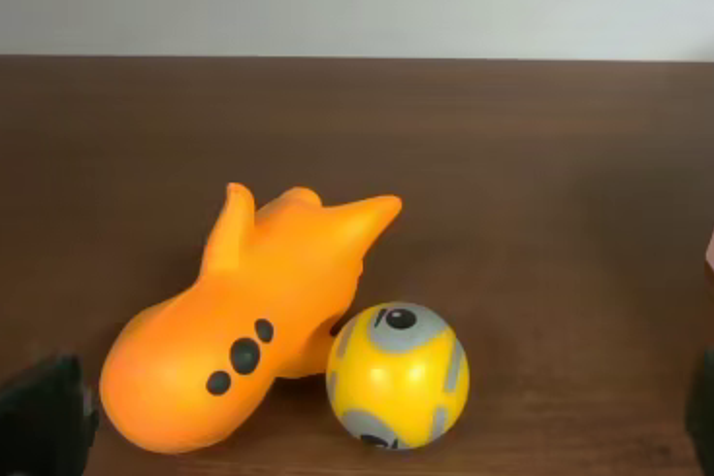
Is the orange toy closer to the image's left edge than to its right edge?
Yes.
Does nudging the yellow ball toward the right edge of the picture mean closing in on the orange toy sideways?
No.
